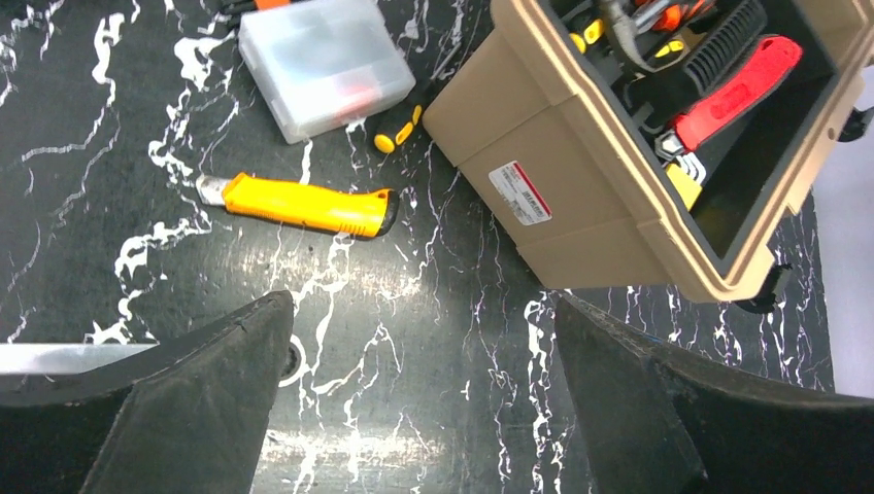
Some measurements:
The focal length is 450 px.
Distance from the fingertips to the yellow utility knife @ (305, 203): 199 millimeters.
